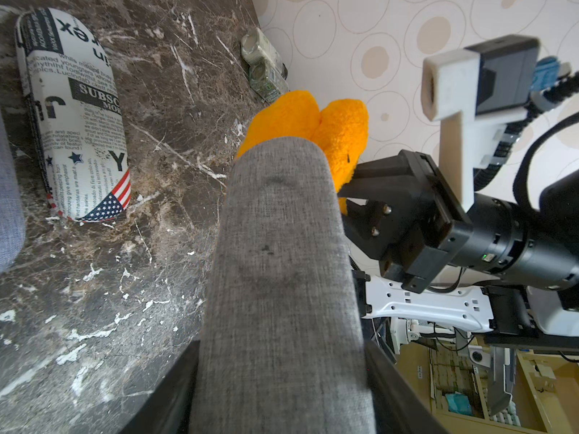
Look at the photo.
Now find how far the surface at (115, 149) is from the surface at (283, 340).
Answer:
0.224 m
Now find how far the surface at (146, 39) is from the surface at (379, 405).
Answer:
0.388 m
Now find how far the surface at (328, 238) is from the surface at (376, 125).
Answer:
0.567 m
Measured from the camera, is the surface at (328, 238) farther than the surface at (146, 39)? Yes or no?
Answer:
no
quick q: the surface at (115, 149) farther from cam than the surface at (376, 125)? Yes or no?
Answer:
no
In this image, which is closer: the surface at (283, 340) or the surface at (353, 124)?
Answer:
the surface at (283, 340)
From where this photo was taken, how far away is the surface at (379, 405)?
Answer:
0.076 m
